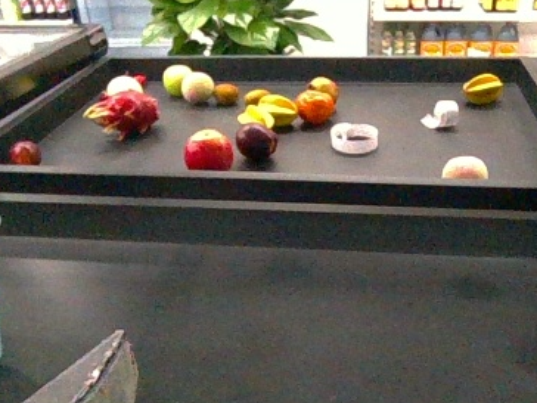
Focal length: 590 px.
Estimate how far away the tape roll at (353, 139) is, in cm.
122.0
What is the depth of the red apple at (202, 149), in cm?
110.5
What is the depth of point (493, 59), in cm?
154.5
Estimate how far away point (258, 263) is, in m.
0.880
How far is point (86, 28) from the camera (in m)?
1.567
